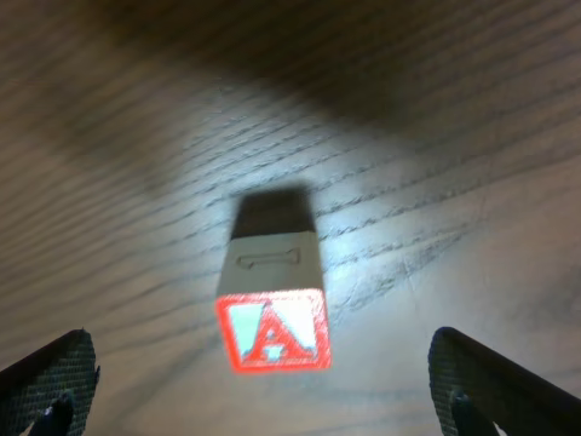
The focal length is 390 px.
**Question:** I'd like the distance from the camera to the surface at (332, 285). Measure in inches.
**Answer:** 5.5 in.

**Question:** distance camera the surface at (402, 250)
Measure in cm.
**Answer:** About 13.3 cm.

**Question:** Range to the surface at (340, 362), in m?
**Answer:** 0.157 m.

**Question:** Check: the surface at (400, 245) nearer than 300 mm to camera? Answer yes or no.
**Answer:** yes

